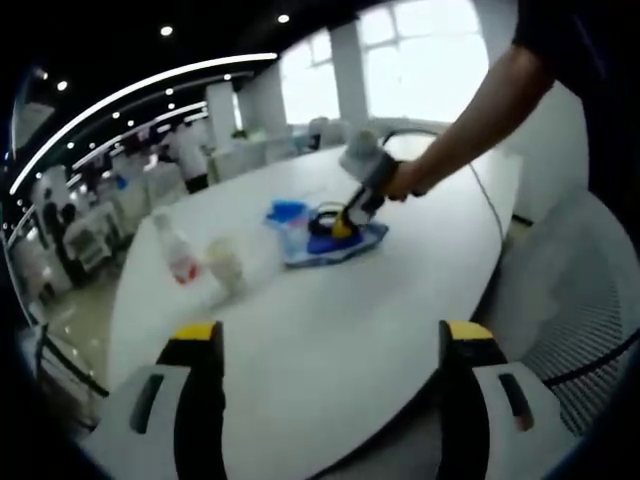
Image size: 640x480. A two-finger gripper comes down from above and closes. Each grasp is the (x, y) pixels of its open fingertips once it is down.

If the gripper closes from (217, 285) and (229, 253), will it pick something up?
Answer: No

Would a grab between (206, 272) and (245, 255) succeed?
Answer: Yes

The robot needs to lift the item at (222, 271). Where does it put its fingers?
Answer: [[204, 269], [248, 253]]

